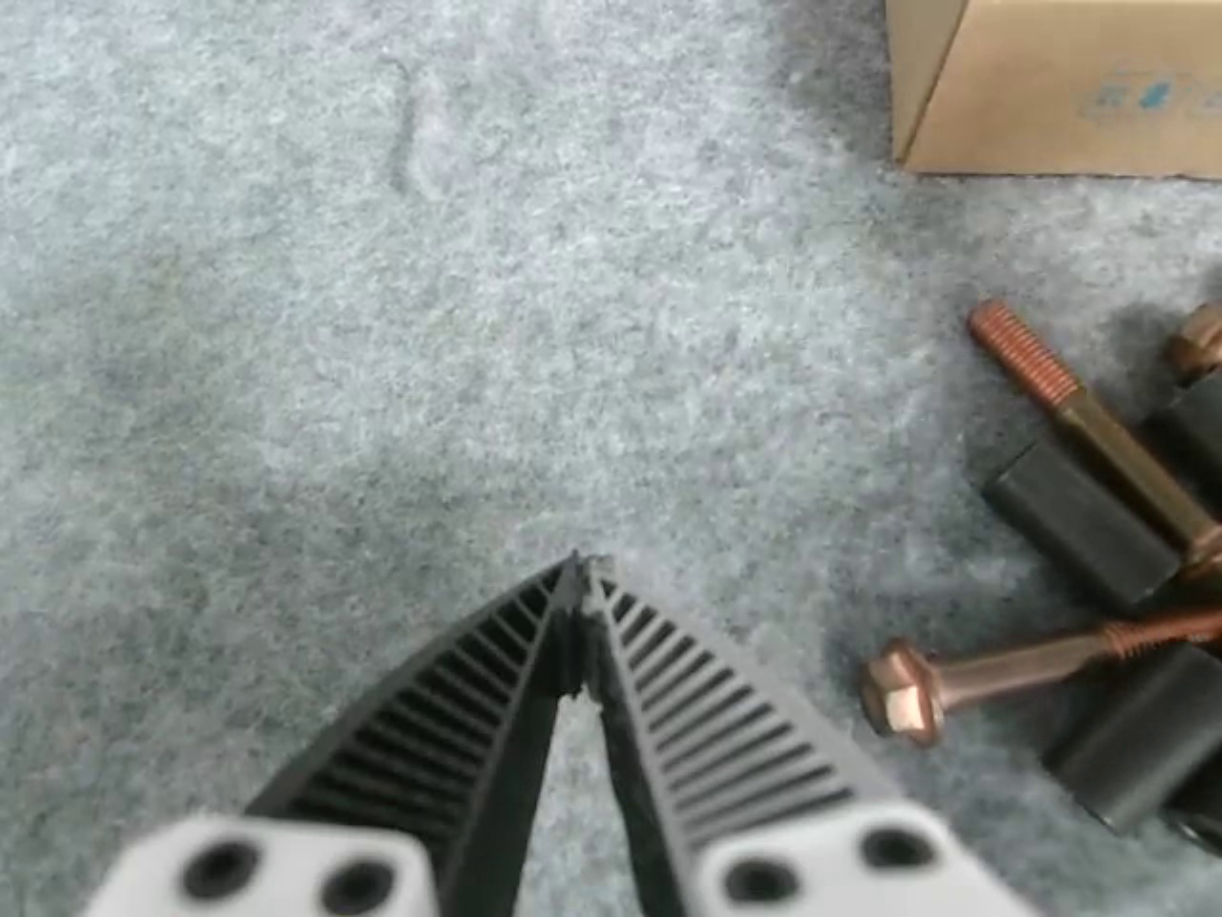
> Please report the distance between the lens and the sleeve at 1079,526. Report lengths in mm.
167 mm
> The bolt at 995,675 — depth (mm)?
162 mm
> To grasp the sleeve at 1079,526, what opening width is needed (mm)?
16 mm
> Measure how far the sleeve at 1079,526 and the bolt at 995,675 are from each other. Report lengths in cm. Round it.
3 cm
